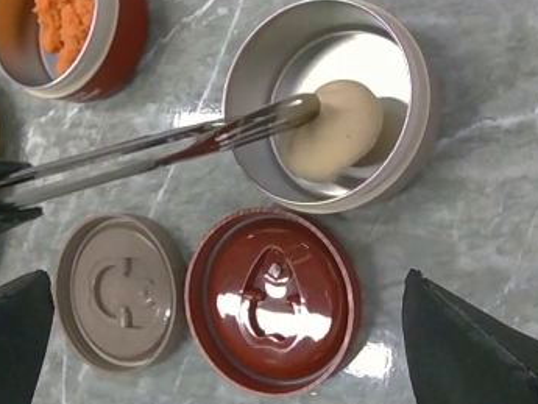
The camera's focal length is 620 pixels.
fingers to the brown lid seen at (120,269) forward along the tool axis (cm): 17.5
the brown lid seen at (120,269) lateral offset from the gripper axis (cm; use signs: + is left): 8.8
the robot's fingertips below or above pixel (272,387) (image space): above
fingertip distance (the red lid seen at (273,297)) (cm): 24.3
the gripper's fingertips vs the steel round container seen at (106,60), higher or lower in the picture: lower
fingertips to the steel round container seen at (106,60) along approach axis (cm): 26.4
